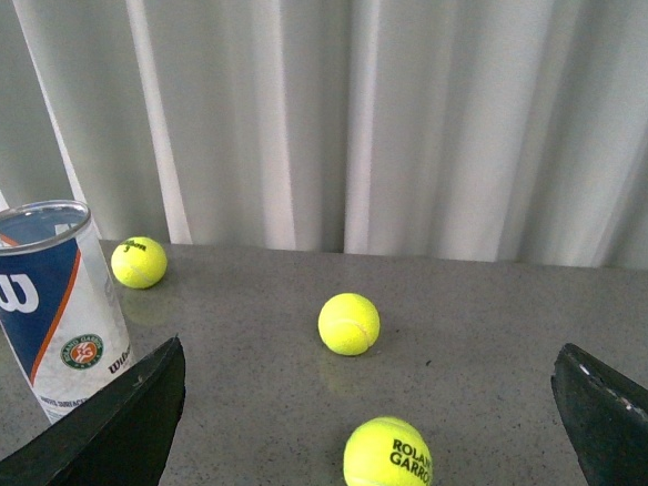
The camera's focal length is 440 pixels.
Measured in 3D, the distance from the surface at column 500, row 243 to the surface at column 32, row 423 is 63.1 centimetres.
The Euclidean distance from the surface at column 500, row 184 to the surface at column 606, row 198 measures 14.7 centimetres.
The surface at column 422, row 218 sits 68.6 centimetres from the camera.
The range from the camera to the surface at column 500, row 184 is 60.7 centimetres.
The estimated depth of the surface at column 500, row 243 from the camera is 67.5 centimetres.
The vector from the surface at column 33, row 171 to the surface at column 166, row 215 has a length of 22.5 centimetres.
